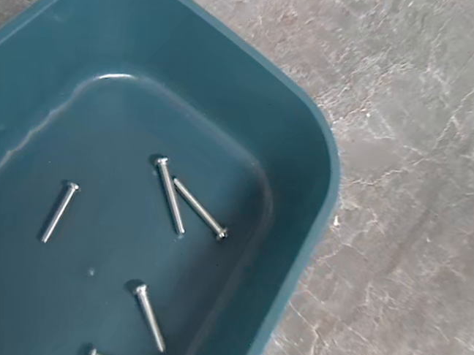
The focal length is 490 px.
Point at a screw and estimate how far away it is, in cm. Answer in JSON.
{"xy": [162, 163], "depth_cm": 28.0}
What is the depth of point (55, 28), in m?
0.235
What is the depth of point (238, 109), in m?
0.287
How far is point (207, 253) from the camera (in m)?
0.276
